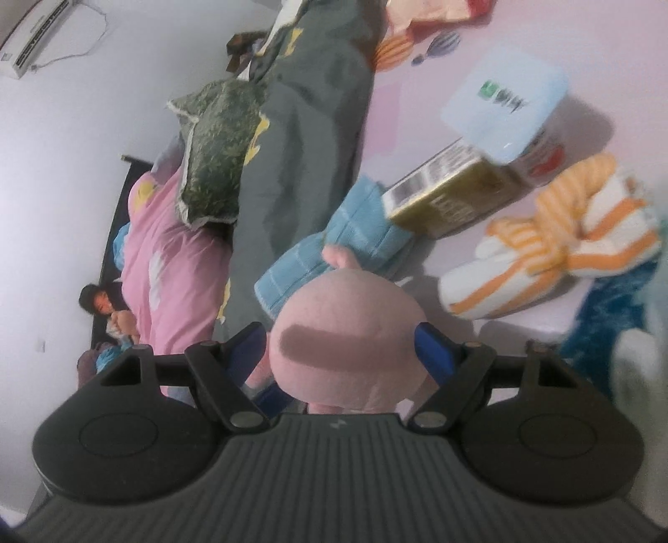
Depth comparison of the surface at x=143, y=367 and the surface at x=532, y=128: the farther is the surface at x=532, y=128.
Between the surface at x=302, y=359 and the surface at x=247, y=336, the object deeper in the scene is the surface at x=302, y=359.
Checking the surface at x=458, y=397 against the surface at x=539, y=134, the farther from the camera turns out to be the surface at x=539, y=134.
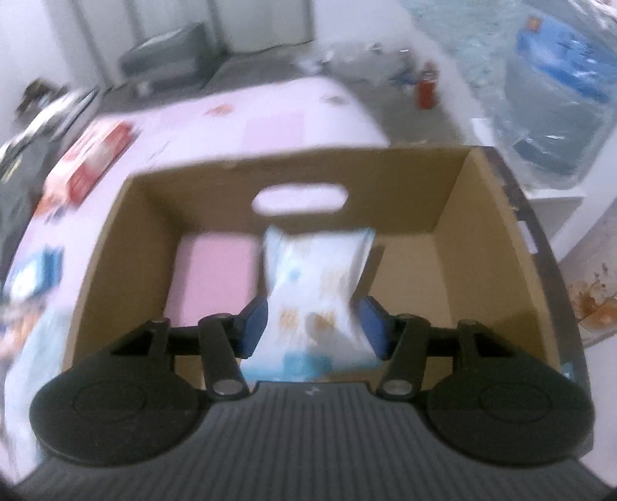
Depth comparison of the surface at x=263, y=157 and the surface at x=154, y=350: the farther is the surface at x=263, y=157.
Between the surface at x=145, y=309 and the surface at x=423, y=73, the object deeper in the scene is the surface at x=423, y=73.
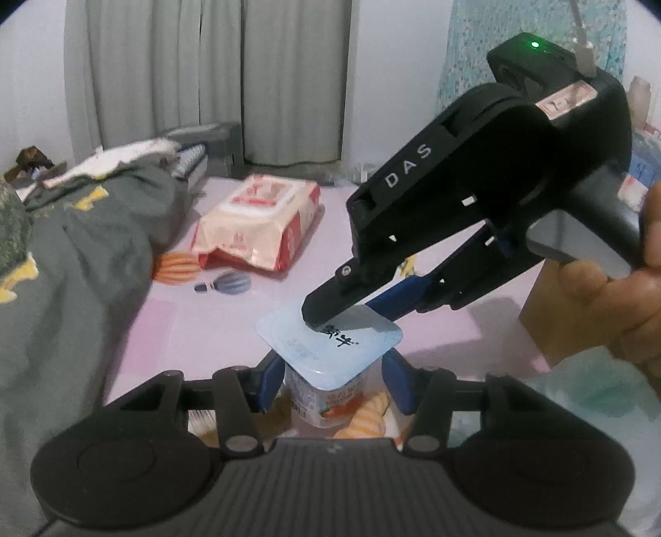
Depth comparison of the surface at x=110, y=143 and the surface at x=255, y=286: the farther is the surface at x=110, y=143.
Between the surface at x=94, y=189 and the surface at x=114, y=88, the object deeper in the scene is the surface at x=114, y=88.
